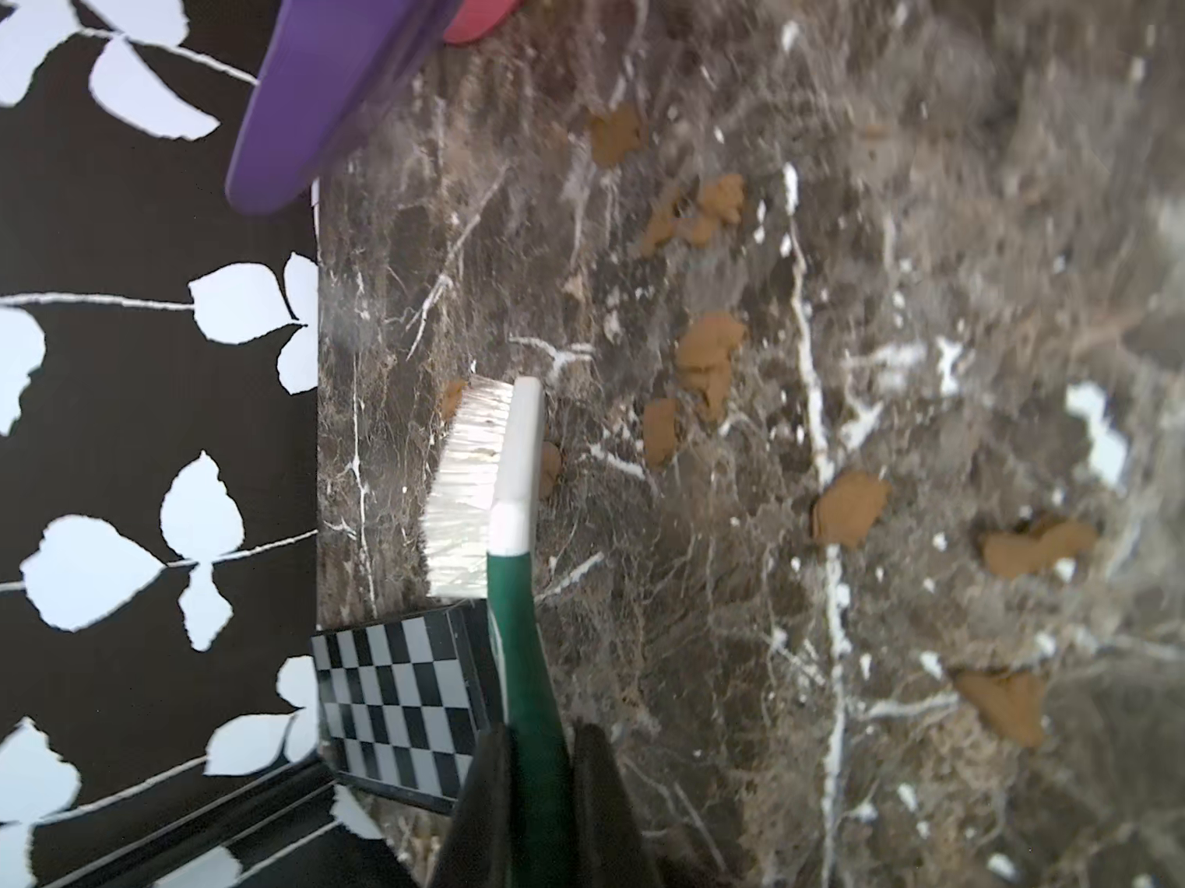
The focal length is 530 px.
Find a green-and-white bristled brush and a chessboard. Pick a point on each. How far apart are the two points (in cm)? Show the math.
Green-and-white bristled brush: pixel (483, 497), depth: about 13.5 cm
Chessboard: pixel (410, 689), depth: about 41.7 cm
Gap in the image plane: about 18.5 cm
Depth gap = 41.7 - 13.5 = 28.2 cm
Total distance = sqrt(gap in the image plane^2 + depth gap^2) = sqrt(18.5^2 + 28.2^2) = 33.7 cm
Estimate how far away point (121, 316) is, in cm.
46.1
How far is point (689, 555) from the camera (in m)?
0.27
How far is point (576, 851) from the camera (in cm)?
7.3
